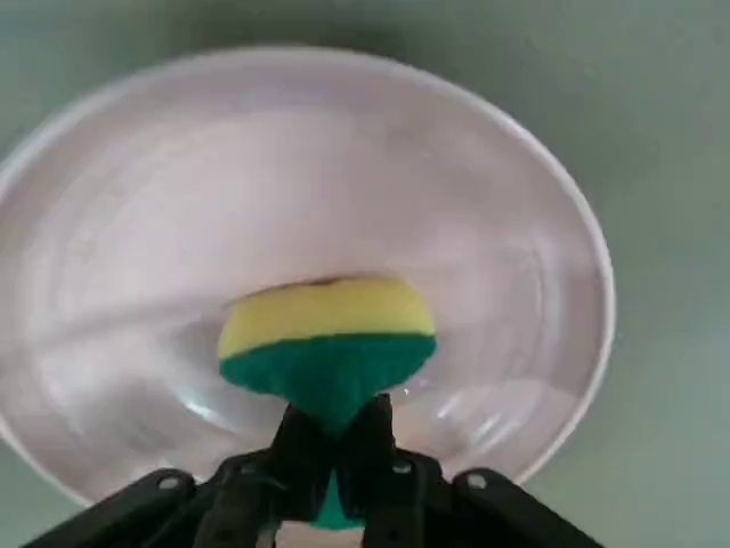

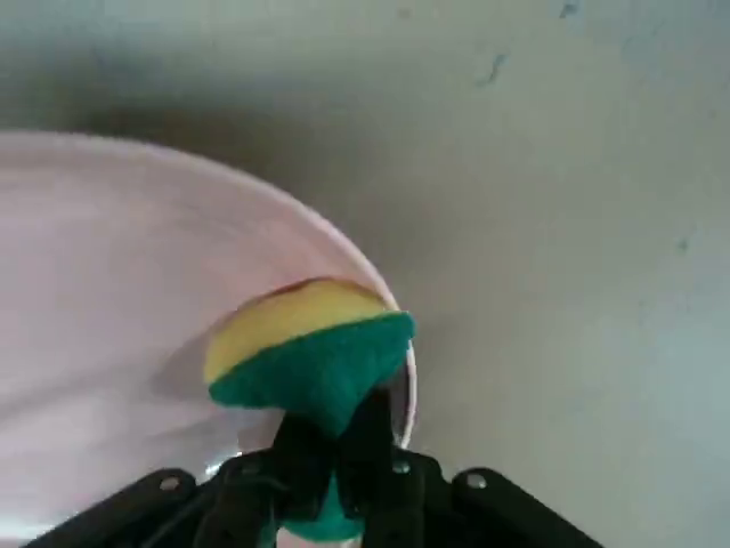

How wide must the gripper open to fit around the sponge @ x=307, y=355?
about 5.9cm

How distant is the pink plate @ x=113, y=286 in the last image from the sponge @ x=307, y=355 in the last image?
about 6.2cm

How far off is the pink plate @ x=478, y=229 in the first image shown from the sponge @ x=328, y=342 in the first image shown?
about 5.9cm

